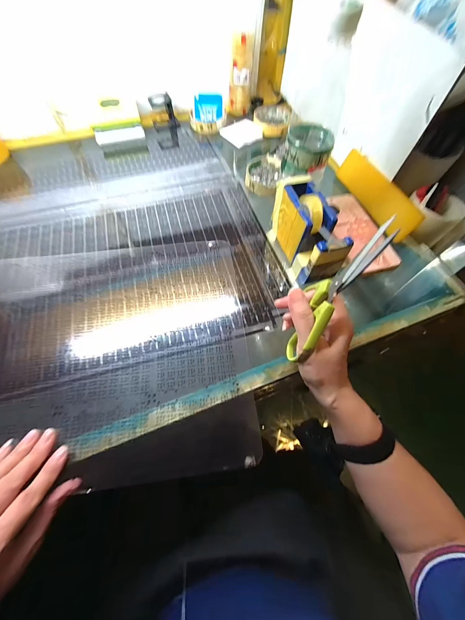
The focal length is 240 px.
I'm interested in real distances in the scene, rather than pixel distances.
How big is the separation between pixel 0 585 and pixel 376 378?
121.7 cm

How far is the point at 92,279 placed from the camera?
1.132 feet

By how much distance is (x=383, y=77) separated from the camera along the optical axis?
1.152ft

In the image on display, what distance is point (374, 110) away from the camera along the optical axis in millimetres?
382

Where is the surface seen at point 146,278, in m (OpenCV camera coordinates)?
(-0.124, -0.045, 0.345)

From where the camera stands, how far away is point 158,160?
0.484 m

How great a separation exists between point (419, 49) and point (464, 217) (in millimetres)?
243

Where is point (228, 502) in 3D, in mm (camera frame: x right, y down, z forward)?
(-7, 340, 425)

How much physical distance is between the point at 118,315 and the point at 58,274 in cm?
11.7

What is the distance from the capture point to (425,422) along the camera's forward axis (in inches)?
35.89

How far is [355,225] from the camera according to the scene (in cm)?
39.2

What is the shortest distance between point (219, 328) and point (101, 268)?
20.0 centimetres

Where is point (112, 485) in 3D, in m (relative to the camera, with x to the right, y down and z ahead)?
(-0.180, 0.263, 0.360)

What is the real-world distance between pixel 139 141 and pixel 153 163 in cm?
8.9

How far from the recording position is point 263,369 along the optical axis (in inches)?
11.63

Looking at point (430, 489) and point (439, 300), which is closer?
point (430, 489)

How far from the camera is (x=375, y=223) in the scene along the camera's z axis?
409 mm

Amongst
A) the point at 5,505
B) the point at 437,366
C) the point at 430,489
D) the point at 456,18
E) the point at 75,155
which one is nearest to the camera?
the point at 5,505

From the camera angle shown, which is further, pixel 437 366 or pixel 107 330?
pixel 437 366

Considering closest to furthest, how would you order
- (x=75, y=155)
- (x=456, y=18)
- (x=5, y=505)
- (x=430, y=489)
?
(x=5, y=505) < (x=430, y=489) < (x=456, y=18) < (x=75, y=155)

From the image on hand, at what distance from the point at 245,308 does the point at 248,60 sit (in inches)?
21.48

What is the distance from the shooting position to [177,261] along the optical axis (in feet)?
1.186

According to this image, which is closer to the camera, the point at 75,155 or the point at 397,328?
the point at 397,328
